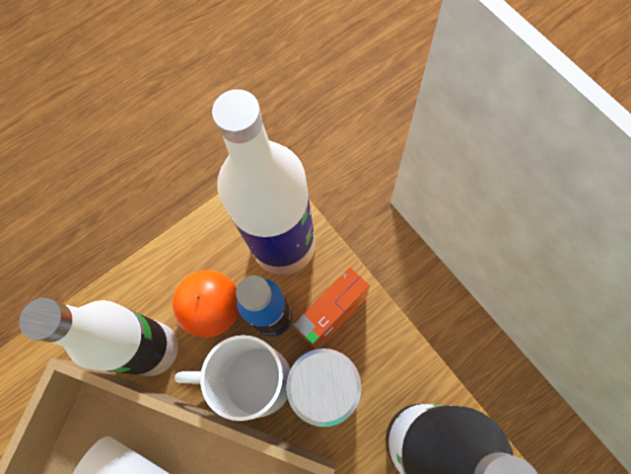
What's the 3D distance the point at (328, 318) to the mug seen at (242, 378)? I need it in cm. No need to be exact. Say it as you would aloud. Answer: thirteen centimetres
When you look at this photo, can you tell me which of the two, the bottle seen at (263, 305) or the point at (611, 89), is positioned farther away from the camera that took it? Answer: the point at (611, 89)
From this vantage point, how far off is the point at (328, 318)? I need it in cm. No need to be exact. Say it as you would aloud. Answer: fifty-two centimetres
